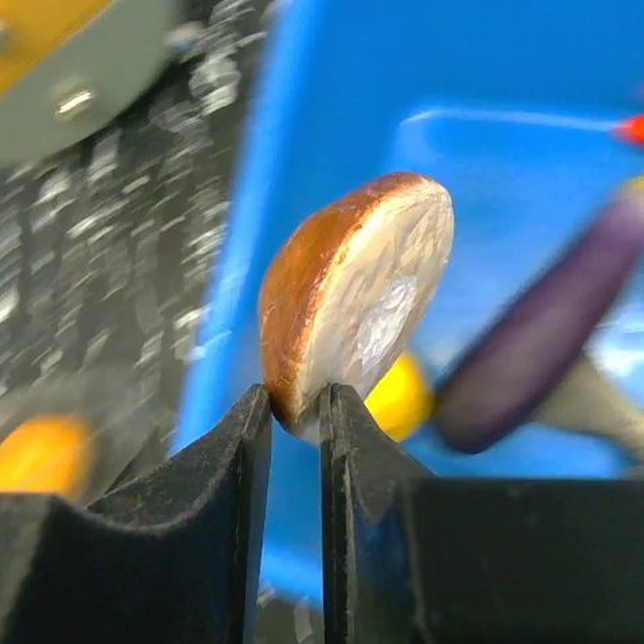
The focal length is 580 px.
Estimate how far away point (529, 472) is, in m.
0.331
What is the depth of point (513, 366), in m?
0.298
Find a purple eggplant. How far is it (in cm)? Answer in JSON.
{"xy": [511, 368], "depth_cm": 29.9}
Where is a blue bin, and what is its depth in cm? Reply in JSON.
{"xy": [472, 93], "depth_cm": 35.5}
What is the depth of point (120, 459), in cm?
42.1
